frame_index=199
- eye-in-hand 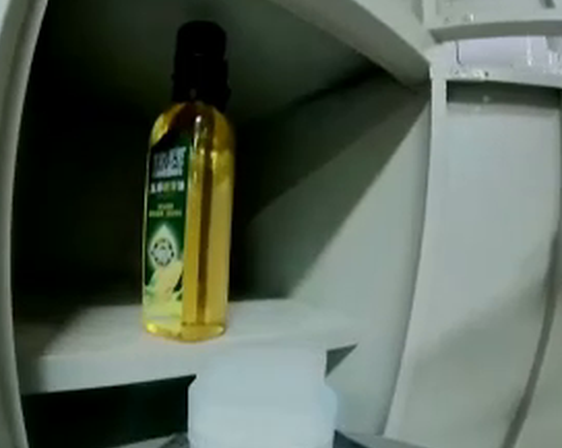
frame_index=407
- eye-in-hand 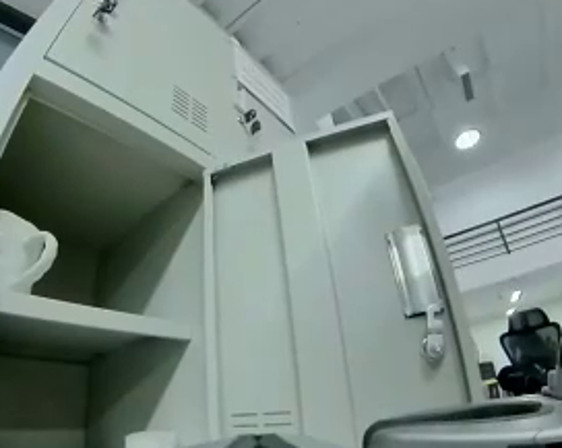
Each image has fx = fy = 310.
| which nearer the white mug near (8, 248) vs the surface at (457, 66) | The white mug near (8, 248). |
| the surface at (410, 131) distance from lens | 5128 mm. |
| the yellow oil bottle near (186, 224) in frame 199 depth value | 176 mm. |
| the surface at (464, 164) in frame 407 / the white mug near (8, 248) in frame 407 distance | 6701 mm. |
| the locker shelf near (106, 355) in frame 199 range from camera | 138 mm. |
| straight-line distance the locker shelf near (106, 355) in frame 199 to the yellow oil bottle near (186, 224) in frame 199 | 87 mm. |
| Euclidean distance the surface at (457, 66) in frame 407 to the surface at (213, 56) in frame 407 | 4768 mm. |
